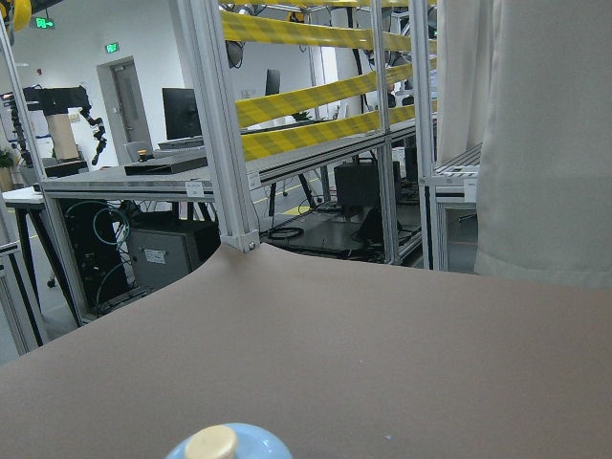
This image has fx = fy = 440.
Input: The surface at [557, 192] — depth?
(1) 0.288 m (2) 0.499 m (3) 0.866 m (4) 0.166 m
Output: (3)
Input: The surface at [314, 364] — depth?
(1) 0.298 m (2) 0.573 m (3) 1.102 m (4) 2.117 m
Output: (1)
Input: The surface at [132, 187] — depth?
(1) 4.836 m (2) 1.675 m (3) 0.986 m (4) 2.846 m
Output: (2)
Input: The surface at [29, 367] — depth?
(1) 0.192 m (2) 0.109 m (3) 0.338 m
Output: (3)
